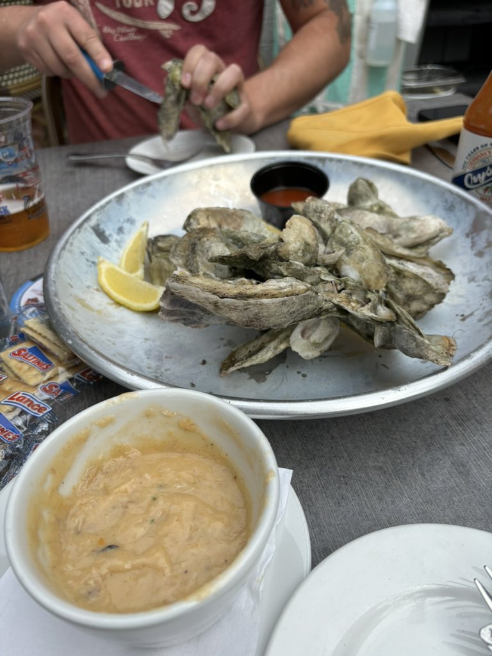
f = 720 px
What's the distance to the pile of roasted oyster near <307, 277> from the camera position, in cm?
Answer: 61.8 cm
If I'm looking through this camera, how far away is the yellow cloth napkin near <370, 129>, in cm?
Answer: 92.7 cm
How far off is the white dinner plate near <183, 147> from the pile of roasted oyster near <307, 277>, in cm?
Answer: 43.1 cm
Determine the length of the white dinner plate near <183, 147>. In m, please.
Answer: 0.172 m
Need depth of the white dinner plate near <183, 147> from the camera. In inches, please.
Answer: 38.3 in
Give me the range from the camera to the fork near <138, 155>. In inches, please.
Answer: 36.9 in
